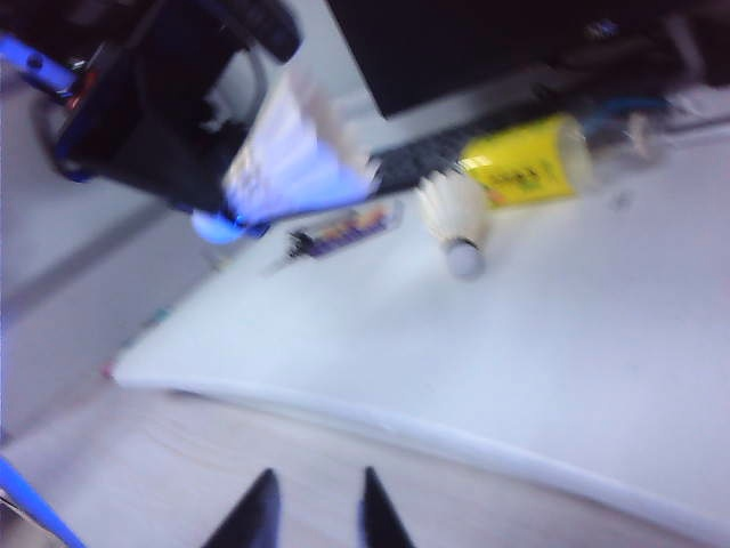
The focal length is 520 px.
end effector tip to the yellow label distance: 0.374 m.
